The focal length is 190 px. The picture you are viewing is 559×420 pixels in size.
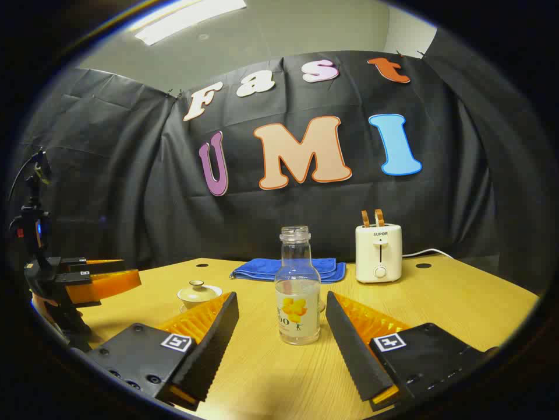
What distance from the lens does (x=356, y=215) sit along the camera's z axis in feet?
1.966

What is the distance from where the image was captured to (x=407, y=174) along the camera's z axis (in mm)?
525

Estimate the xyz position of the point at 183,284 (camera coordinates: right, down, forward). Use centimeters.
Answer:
(-28.6, 24.4, 45.0)

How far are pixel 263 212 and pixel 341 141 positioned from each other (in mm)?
437

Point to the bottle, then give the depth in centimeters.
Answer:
(297,286), 18.6 centimeters

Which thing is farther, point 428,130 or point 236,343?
point 428,130

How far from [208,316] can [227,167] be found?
0.797m

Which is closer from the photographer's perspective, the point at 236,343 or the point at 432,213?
the point at 236,343

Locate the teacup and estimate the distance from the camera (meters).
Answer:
(198, 294), 0.251 meters

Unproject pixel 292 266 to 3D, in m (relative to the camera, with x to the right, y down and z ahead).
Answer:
(0.014, 0.071, 0.197)

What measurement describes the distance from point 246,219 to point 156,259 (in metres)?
0.676

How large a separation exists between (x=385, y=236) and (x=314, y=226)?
1.018 ft

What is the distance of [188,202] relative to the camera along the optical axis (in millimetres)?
896

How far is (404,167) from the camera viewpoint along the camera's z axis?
0.528 m

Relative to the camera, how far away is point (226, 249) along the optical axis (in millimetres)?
802

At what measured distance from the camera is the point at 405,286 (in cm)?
31.4

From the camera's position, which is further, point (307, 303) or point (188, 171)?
point (188, 171)

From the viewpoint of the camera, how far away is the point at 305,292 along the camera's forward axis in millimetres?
183

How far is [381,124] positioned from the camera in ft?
1.843
